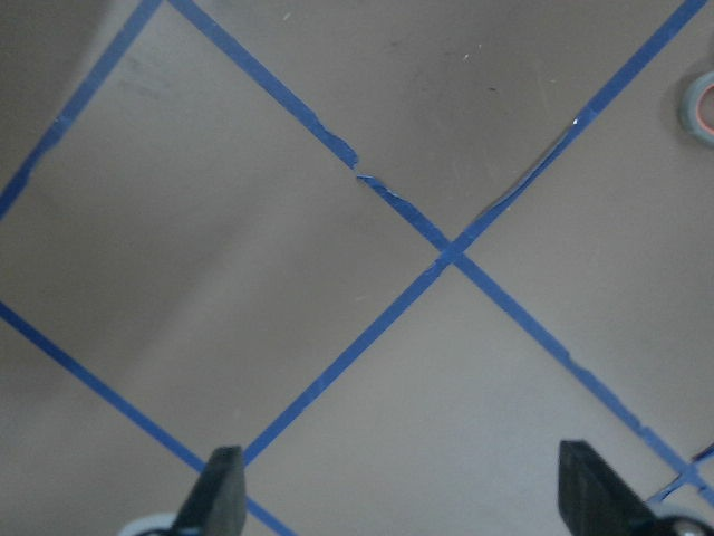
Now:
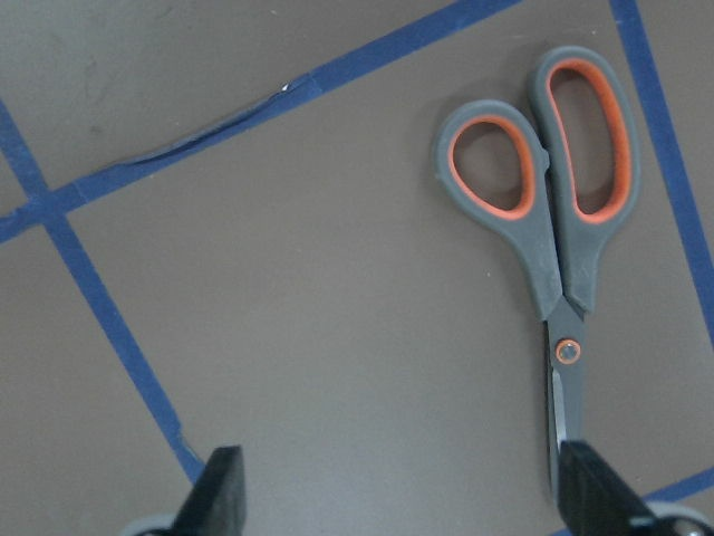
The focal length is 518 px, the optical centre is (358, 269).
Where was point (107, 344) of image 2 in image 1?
[510, 320]
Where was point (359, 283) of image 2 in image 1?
[658, 220]
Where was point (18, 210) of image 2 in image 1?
[436, 260]
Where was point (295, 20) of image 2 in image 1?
[567, 79]
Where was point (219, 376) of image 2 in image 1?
[585, 314]
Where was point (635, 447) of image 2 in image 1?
out of view
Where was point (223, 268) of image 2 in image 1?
[568, 246]
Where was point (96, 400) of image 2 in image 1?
[513, 356]
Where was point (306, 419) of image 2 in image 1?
[650, 320]
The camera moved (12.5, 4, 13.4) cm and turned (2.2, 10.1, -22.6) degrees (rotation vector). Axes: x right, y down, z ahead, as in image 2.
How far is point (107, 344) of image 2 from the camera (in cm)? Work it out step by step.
Match in image 1: (510, 320)
Lens distortion: small
Corrected for the turn = (510, 320) rotated by (-2.2, -10.1, 22.6) degrees = (384, 374)
Disparity in x = 384 - 107 = 277 px
Pixels from centre = 384 - 358 = 26 px
Depth = (focal length * move right - pixels from centre * move ahead) / disparity = (518 * 12.5 - 26 * 13.4) / 277 = (6475 - 348.4) / 277 = 6126.6 / 277 = 22.1 cm
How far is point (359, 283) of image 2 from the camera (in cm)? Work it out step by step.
Match in image 1: (658, 220)
Lens distortion: small
Corrected for the turn = (658, 220) rotated by (-2.2, -10.1, 22.6) degrees = (541, 335)
Disparity in x = 541 - 359 = 182 px
Pixels from centre = 541 - 358 = 183 px
Depth = (focal length * move right - pixels from centre * move ahead) / disparity = (518 * 12.5 - 183 * 13.4) / 182 = (6475 - 2452.2) / 182 = 4022.8 / 182 = 22.1 cm
